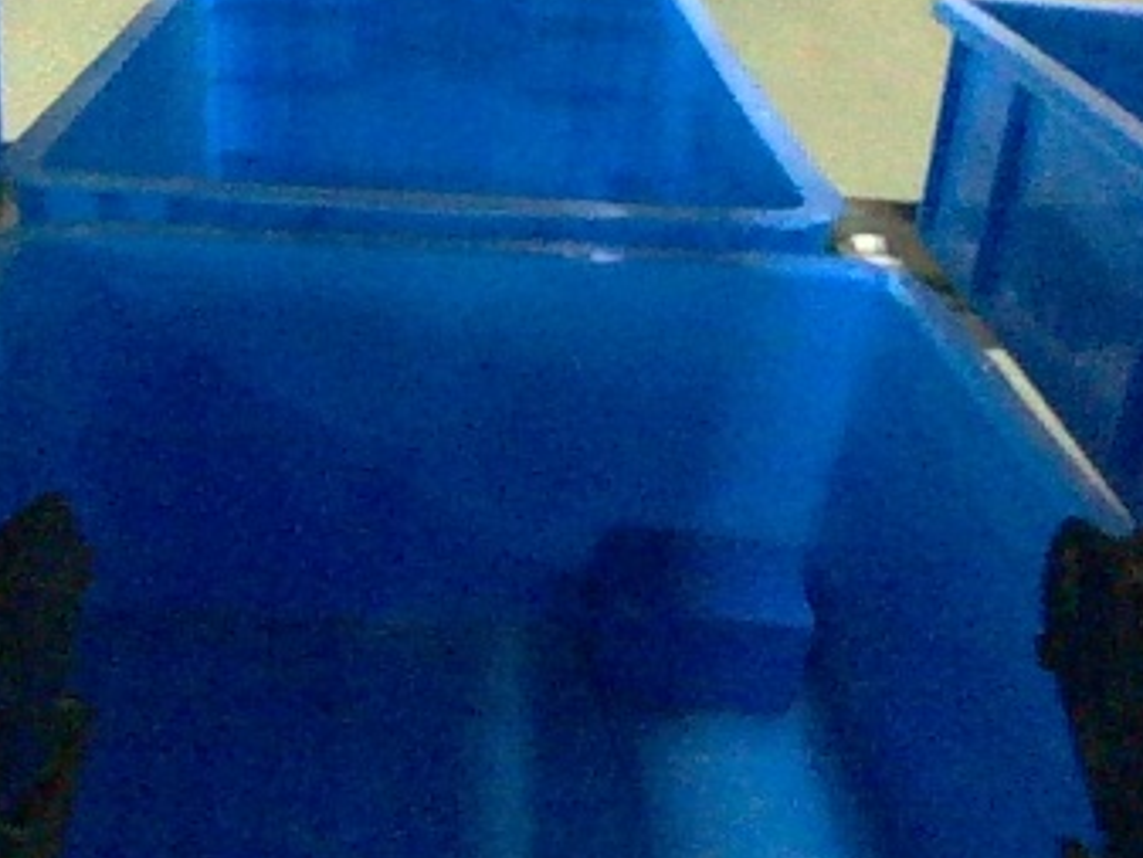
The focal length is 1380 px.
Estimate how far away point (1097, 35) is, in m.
0.883
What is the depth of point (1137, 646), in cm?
8.6
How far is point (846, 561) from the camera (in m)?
0.484
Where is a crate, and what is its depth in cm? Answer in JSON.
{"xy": [283, 93], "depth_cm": 91.8}
